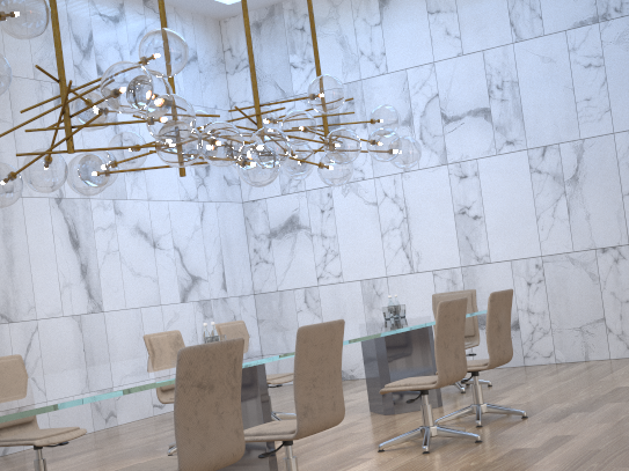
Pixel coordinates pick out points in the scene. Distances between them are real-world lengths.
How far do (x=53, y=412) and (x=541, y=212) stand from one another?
19.1ft

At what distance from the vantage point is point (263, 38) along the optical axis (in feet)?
44.9

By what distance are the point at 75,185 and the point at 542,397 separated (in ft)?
14.9

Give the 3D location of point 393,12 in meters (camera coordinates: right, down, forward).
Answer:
(0.97, -2.75, 12.74)

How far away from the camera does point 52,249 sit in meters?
10.7

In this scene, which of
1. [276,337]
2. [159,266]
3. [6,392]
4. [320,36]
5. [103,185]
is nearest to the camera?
[6,392]

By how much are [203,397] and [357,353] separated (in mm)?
8638

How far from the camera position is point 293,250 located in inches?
532

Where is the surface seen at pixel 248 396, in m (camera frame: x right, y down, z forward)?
(-0.43, 1.06, 6.71)

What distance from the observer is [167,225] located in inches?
488

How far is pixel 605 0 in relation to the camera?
37.6 ft

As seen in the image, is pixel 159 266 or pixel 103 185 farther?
pixel 159 266

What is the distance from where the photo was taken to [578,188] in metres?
11.6

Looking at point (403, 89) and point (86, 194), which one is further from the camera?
point (403, 89)

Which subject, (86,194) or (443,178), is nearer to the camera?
(86,194)

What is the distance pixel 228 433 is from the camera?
467 cm

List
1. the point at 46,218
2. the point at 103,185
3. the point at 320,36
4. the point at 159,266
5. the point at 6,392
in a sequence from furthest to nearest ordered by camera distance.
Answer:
the point at 320,36 → the point at 159,266 → the point at 46,218 → the point at 103,185 → the point at 6,392

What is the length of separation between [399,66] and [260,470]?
23.5 ft

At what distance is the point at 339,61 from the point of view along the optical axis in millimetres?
13124

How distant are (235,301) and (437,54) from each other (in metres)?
4.06

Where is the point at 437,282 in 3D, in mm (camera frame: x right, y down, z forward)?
(1497, 580, 12499)

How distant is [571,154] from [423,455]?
5.88 metres

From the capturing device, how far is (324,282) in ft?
43.5
